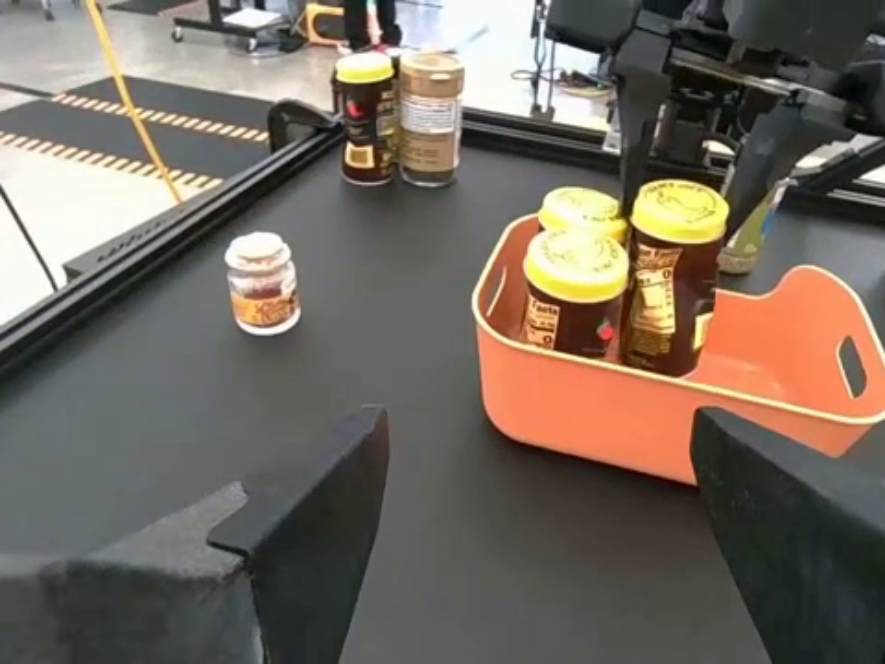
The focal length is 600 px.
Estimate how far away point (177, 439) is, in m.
0.316
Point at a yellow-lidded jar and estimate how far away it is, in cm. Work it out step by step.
Location: (576, 260)
Endpoints: (527, 281), (619, 301)
Size in the image = sqrt((619 - 527)^2 + (301 - 281)^2) = 94 px
Real size ≈ 4.4 cm
Depth = focal length * real size / size in the image = 600 * 4.4 / 94 = 28.1 cm
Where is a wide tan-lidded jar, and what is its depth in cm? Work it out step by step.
Location: (432, 71)
Endpoints: (431, 54), (431, 185)
Size in the image = 185 - 54 = 131 px
Real size ≈ 11.6 cm
Depth = focal length * real size / size in the image = 600 * 11.6 / 131 = 53.1 cm
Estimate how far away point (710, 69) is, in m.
0.284
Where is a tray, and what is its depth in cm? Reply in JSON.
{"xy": [793, 369], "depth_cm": 37.0}
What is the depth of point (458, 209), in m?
0.552
